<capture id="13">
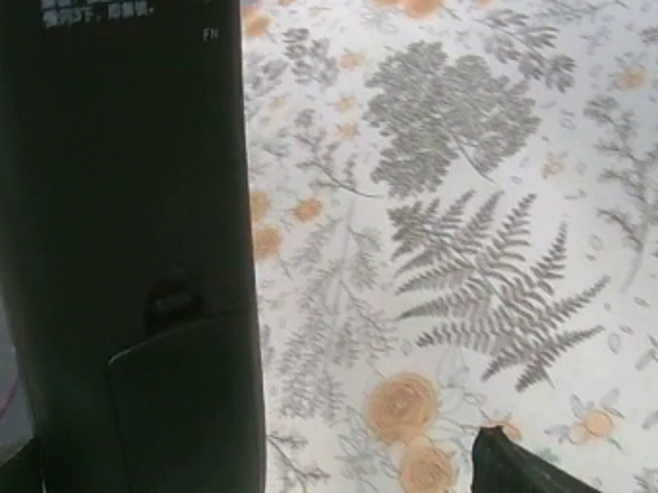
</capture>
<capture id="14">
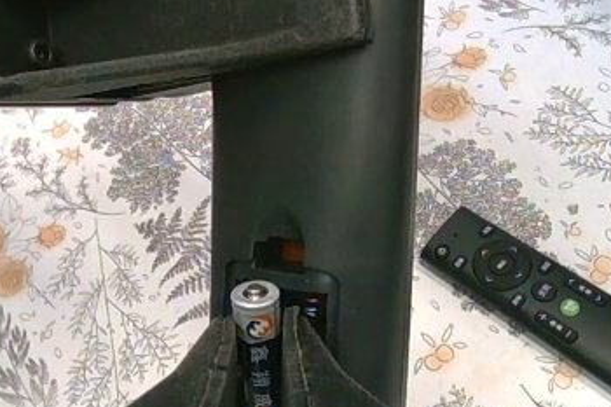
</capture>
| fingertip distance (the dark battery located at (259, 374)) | 0.012m |
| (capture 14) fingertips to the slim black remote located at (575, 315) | 0.241m |
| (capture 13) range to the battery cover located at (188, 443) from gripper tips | 0.017m |
